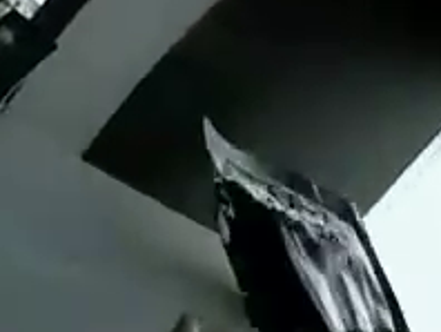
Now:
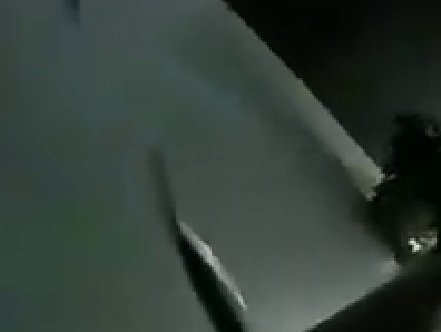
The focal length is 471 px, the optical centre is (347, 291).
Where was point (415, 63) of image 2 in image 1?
[284, 148]
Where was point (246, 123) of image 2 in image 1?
[97, 275]
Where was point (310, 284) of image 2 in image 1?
out of view
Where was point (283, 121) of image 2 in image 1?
[141, 257]
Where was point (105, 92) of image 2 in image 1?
out of view
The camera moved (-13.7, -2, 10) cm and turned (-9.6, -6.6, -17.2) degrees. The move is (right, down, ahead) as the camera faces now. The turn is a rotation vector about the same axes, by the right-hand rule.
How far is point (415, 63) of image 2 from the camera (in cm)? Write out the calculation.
In image 1: (284, 148)
Lens distortion: too large to triangulate
Estimated depth ~ 260.6 cm
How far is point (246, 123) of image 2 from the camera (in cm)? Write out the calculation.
In image 1: (97, 275)
Lens distortion: too large to triangulate
Estimated depth ~ 55.4 cm
